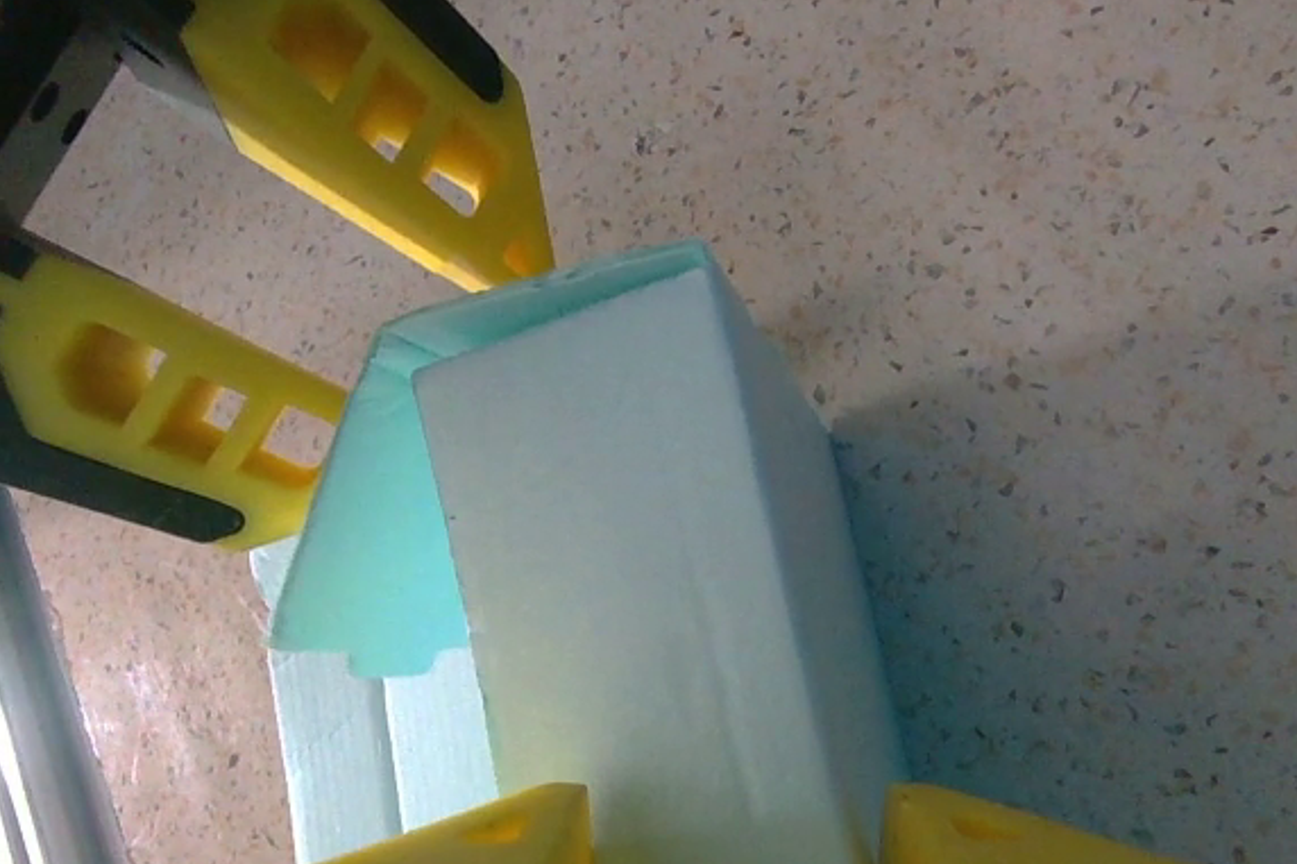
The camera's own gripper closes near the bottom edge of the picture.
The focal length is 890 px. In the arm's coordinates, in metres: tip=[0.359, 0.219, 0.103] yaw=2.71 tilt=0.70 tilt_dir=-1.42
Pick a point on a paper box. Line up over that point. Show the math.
Paper box: at (654, 627)
Spot straight below the gripper: (737, 828)
Offset right in the image ≈ -0.008 m
Offset up in the image ≈ 0.022 m
Image right, in the arm's axes = (cos(yaw), sin(yaw)) = (cos(2.71), sin(2.71)) = (-0.908, 0.418)
Image up, in the arm's axes = (-sin(yaw), cos(yaw)) = (-0.418, -0.908)
Move = offset right × image right + offset up × image up = -0.008 × (-0.908, 0.418) + 0.022 × (-0.418, -0.908) = (-0.002, -0.023) m
Goal = tip + move = (0.359, 0.219) + (-0.002, -0.023) = (0.357, 0.196) m
Distance to move = √((-0.002)² + (-0.023)²) = 0.023 m
Lined up to begin with (within 0.02 m)? 0.023 ≥ 0.02, so no
